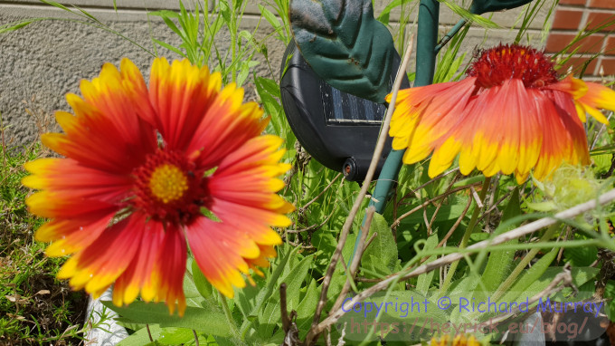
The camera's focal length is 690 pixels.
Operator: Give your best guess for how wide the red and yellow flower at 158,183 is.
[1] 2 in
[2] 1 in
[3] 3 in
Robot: 3
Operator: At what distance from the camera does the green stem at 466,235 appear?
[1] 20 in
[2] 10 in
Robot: 2
